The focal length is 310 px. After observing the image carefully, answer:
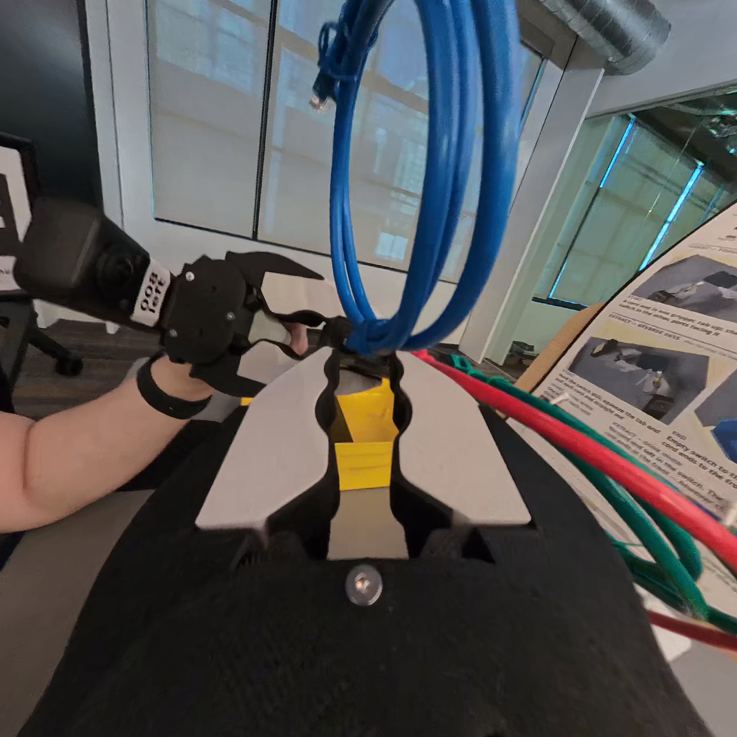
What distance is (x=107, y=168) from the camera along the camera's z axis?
2.042m

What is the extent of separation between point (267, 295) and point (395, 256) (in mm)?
3157

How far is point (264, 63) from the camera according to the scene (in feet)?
7.116

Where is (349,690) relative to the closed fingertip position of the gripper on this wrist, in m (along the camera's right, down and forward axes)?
(-0.001, 0.049, -0.105)

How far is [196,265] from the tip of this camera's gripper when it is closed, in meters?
0.145

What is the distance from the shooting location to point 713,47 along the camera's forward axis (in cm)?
200.0

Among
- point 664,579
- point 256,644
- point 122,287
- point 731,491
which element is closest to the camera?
point 256,644

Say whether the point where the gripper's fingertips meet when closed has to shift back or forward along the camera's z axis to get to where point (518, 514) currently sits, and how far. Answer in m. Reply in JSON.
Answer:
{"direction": "back", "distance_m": 0.081}

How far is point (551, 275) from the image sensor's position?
397.5 cm

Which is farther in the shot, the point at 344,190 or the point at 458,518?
the point at 344,190

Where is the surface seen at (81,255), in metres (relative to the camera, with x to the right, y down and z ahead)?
(-0.120, -0.047, 0.129)

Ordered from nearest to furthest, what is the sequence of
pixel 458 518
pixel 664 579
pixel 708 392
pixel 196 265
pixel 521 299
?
pixel 458 518
pixel 664 579
pixel 196 265
pixel 708 392
pixel 521 299

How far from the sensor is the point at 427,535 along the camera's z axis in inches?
2.83

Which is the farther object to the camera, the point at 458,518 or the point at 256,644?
the point at 458,518

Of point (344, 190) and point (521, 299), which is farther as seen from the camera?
point (521, 299)

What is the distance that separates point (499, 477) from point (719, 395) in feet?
1.255

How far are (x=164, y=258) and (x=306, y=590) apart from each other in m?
2.968

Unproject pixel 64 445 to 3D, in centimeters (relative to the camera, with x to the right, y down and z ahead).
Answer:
(-29.0, 7.3, 29.5)

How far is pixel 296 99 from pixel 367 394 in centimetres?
272.3

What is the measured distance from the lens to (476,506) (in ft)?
0.216

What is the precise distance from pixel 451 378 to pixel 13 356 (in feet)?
5.119

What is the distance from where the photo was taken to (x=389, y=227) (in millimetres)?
2993

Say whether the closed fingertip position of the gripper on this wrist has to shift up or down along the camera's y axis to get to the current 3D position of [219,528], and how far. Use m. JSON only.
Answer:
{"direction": "down", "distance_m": 0.039}

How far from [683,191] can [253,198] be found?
211.18 inches

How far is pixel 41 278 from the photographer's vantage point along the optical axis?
125 mm

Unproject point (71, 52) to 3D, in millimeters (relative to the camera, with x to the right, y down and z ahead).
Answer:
(-857, -913, 892)

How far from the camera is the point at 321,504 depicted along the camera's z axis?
7.2 cm
